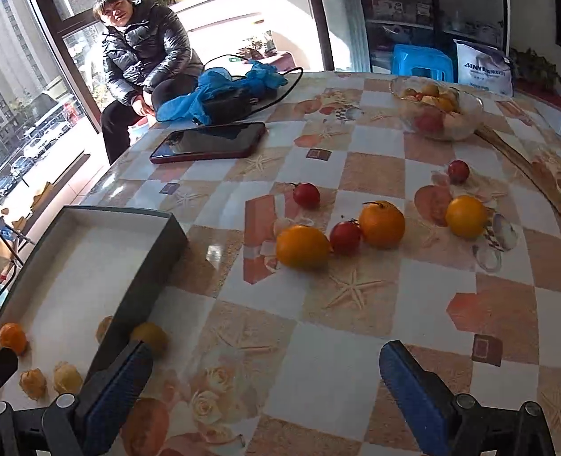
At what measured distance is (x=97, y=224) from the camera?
27.9 cm

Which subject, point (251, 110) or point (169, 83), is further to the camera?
point (169, 83)

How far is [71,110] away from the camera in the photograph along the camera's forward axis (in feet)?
5.767

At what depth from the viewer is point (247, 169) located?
11.80 inches

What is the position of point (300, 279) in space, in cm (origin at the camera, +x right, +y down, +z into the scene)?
(1.4, 3.7, 19.5)

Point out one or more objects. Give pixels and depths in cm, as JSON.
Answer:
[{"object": "black box", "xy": [229, 108], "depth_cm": 37.5}, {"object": "phone", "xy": [209, 142], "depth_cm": 34.6}, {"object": "tray", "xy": [155, 266], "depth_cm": 20.1}, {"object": "seated person", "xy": [137, 60], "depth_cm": 103.0}]

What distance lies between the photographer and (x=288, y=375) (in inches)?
5.93

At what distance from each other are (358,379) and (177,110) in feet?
1.489

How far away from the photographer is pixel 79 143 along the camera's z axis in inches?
65.88

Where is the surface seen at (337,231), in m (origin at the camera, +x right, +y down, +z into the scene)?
(0.041, 0.002, 0.197)

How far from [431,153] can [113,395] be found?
335 millimetres

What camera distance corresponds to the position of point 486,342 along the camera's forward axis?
0.135 metres

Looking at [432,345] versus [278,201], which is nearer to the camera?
[432,345]

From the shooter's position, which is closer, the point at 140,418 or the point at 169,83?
the point at 140,418

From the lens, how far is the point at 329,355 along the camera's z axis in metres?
0.155

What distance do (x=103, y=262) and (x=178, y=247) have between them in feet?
0.318

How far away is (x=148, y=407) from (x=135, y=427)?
2.0 centimetres

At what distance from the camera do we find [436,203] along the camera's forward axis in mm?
221
